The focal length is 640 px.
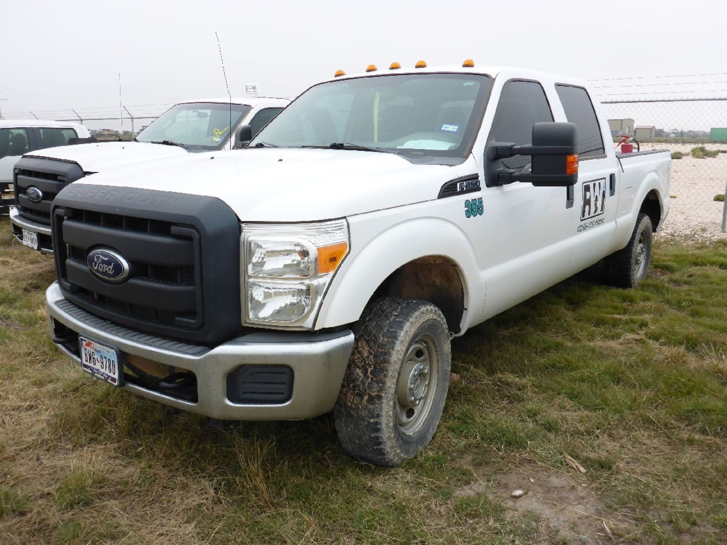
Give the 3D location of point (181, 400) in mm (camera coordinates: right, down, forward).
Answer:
(-734, 515, 2596)

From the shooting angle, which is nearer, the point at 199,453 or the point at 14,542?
the point at 14,542

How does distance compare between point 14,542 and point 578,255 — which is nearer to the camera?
point 14,542

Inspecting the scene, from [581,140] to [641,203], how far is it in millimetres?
1499

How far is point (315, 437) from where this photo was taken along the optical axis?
325 cm

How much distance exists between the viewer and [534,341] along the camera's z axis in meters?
4.66

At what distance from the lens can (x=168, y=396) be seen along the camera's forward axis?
8.66ft

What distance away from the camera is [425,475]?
2953mm

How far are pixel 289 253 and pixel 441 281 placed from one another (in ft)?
4.17

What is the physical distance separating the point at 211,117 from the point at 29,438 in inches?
191

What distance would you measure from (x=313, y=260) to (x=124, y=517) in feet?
4.42

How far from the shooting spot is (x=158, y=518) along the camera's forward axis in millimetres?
2656

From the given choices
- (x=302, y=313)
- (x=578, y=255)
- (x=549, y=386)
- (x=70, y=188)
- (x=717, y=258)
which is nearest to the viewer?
(x=302, y=313)

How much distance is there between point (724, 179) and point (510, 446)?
755 inches

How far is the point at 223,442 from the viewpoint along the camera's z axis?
10.6 ft

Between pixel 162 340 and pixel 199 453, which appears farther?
pixel 199 453

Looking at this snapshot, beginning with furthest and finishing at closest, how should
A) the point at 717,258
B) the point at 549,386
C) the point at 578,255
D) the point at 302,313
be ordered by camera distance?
1. the point at 717,258
2. the point at 578,255
3. the point at 549,386
4. the point at 302,313

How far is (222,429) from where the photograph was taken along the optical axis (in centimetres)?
303

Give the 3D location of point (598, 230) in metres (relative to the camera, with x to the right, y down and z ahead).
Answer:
(1.82, -0.32, 4.97)

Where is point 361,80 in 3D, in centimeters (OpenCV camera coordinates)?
(-1, -127, 427)

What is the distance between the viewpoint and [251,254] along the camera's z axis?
96.7 inches

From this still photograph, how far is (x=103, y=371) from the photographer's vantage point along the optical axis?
9.19 ft

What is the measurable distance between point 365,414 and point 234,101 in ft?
18.6
